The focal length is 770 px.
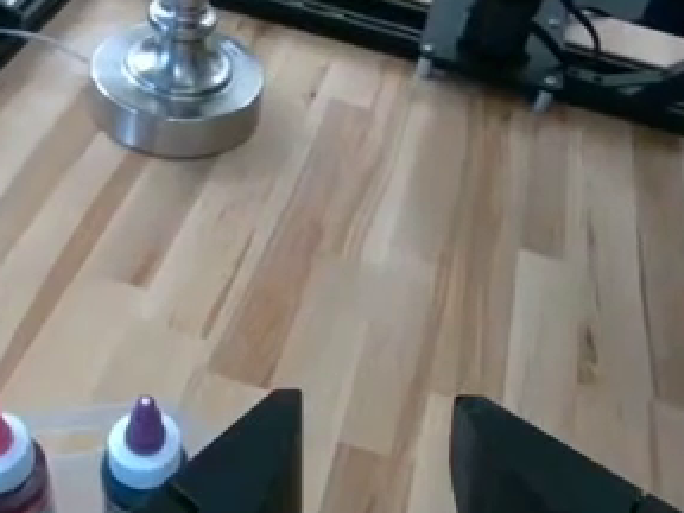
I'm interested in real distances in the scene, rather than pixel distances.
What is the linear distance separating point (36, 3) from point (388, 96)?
11.98 inches

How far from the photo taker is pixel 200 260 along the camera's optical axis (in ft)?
1.627

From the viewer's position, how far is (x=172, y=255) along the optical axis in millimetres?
495

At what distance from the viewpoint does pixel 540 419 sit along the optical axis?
0.459m

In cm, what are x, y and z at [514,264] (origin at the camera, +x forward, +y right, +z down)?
(54.9, 12.1, 0.6)

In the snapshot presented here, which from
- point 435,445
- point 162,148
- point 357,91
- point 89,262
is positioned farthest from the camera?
point 357,91

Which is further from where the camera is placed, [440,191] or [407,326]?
[440,191]

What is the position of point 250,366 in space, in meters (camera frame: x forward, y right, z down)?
(0.445, -0.054, 0.065)

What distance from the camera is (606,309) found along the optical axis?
0.535 meters

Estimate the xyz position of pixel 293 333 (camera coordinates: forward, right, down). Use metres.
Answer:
(0.469, -0.030, 0.048)

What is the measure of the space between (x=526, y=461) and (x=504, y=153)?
58.3 centimetres

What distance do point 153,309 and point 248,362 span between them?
0.067 m

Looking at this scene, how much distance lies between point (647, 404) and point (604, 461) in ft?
0.195

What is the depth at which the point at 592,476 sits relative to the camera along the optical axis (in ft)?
0.260

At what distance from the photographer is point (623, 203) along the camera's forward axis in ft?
2.054

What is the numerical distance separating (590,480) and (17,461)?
24.7 centimetres

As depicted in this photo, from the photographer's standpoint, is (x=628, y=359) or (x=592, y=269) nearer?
(x=628, y=359)

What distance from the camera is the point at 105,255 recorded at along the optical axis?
484mm

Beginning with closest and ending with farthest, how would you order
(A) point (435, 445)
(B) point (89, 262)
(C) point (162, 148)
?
1. (A) point (435, 445)
2. (B) point (89, 262)
3. (C) point (162, 148)

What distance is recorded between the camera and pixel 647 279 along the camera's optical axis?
56.5cm

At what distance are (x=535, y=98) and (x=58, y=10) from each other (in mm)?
427

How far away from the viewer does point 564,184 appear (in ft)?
2.067

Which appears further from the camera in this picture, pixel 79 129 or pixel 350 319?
pixel 79 129
